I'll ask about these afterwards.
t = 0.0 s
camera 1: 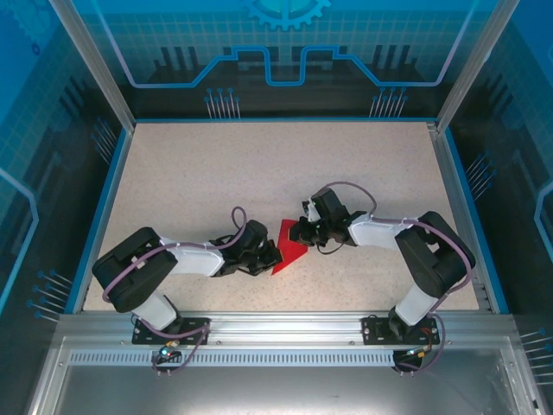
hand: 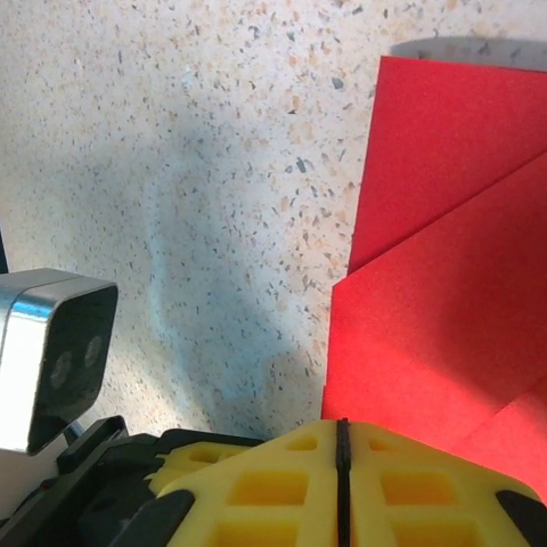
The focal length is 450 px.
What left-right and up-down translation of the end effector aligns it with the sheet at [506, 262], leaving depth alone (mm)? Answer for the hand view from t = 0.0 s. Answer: Approximately 33 mm to the right and 35 mm up.
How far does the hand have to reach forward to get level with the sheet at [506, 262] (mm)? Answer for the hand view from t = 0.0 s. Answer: 15 mm.
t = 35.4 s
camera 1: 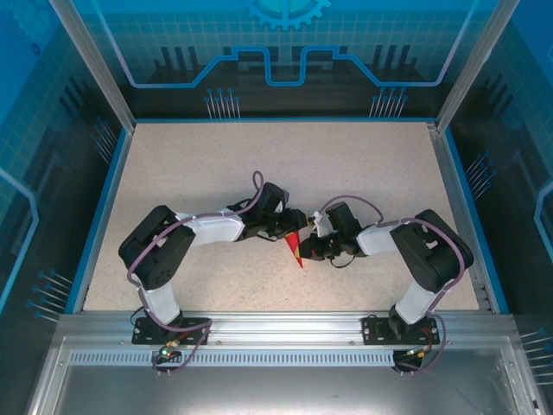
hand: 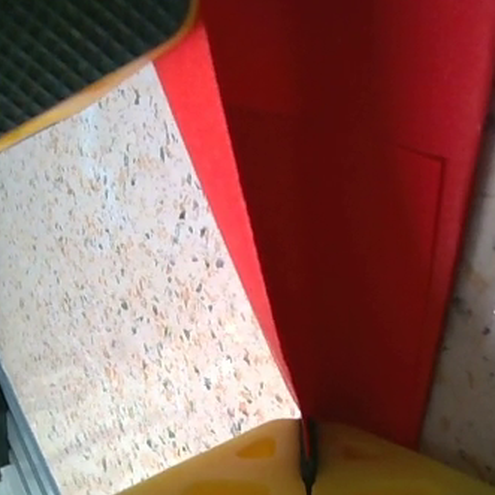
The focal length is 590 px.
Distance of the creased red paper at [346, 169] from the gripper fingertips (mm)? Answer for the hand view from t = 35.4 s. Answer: It measures 46 mm.
